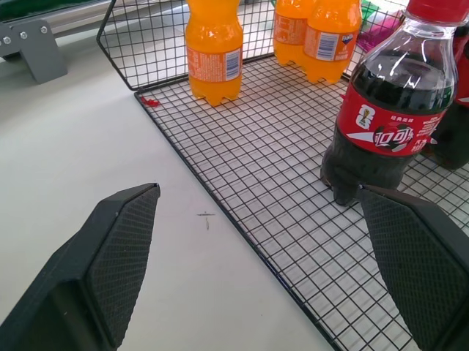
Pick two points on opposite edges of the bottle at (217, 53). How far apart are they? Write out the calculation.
Physical size ~ 5.9 cm
Edge pixels: (187, 53), (242, 53)
Size in the image = 242 - 187 = 55 px
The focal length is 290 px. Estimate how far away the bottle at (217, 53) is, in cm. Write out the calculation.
Depth = focal length * physical size / size in the image = 290 * 5.9 / 55 = 31.1 cm
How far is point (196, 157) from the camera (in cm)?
28.1
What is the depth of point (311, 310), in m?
0.183
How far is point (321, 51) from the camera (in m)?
0.347
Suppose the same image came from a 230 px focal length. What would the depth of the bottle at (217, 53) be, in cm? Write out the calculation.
Depth = focal length * physical size / size in the image = 230 * 5.9 / 55 = 24.7 cm
